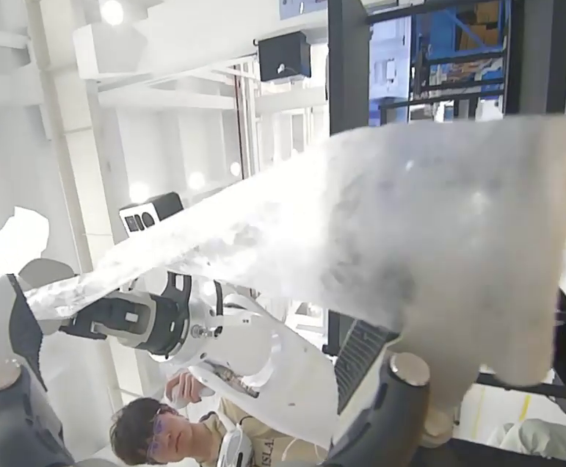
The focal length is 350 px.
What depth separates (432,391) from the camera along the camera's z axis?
90 mm

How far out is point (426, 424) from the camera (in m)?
0.09

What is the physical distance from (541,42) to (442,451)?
2.519 ft

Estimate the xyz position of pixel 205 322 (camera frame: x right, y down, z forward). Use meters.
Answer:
(-0.074, 0.087, 0.326)

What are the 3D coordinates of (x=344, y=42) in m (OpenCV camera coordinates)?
(0.115, -0.356, 0.690)

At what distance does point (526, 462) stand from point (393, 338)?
3.490 ft

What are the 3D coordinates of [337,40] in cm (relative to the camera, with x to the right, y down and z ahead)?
(10.0, -35.6, 68.0)

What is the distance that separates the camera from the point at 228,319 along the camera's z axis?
347 millimetres

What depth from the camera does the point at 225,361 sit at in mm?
347

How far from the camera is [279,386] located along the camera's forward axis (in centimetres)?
38.0

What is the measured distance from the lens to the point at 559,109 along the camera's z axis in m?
0.60

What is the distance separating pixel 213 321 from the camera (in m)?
0.33

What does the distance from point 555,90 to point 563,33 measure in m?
0.08

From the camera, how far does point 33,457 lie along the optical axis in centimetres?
5.6

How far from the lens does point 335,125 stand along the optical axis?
28.43 inches
